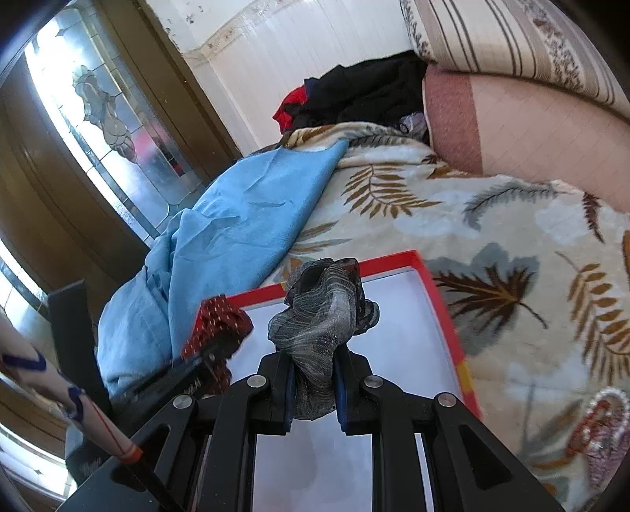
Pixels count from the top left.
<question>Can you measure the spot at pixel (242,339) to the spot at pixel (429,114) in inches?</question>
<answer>19.3 in</answer>
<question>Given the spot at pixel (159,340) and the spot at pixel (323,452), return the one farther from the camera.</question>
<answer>The spot at pixel (159,340)</answer>
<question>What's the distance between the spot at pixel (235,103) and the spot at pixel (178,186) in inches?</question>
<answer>18.0 in</answer>
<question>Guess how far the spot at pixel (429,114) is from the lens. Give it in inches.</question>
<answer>13.9 in</answer>
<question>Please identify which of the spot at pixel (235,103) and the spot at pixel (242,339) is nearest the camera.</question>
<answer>The spot at pixel (242,339)</answer>
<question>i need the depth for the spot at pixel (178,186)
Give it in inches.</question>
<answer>32.9 in</answer>
